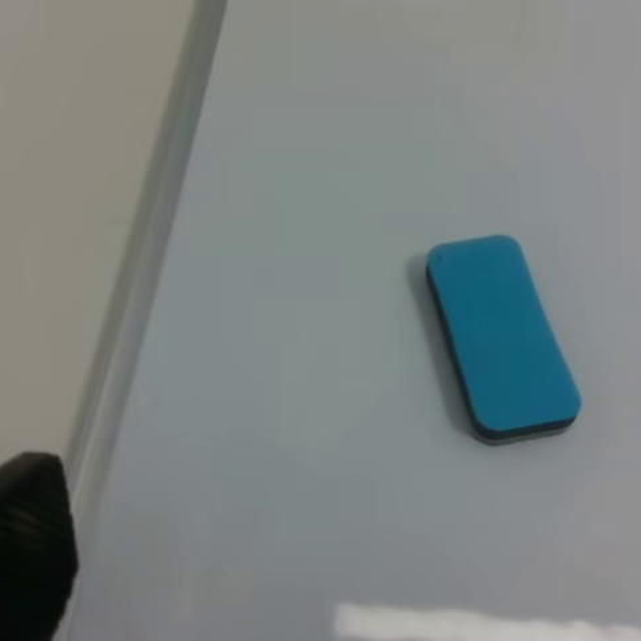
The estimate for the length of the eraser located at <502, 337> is 0.108 m.
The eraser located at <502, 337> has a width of 0.051 m.
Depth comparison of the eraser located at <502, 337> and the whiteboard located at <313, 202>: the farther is the whiteboard.
